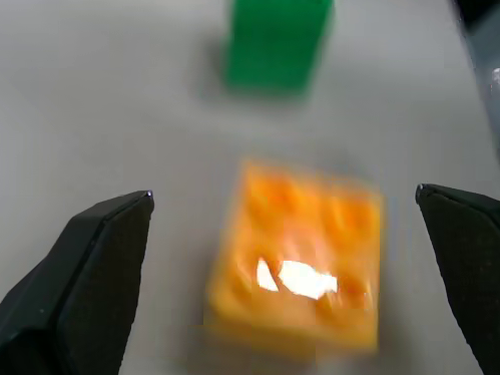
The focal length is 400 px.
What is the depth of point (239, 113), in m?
0.136
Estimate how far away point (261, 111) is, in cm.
13.8
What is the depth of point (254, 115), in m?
0.136
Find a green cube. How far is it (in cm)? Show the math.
Location: (284, 2)
Edges: (232, 14), (326, 24)
Span in pixels = √((326 - 232)² + (24 - 14)²) = 95 px
Physical span ≈ 3.0 cm
Depth = focal length × physical span / span in pixels = 400 × 3.0 / 95 = 12.6 cm
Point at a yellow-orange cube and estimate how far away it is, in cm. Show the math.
Location: (293, 290)
Edges: (221, 251), (378, 279)
Span in pixels = √((378 - 221)² + (279 - 251)²) = 159 px
Physical span ≈ 3.6 cm
Depth = focal length × physical span / span in pixels = 400 × 3.6 / 159 = 9.1 cm
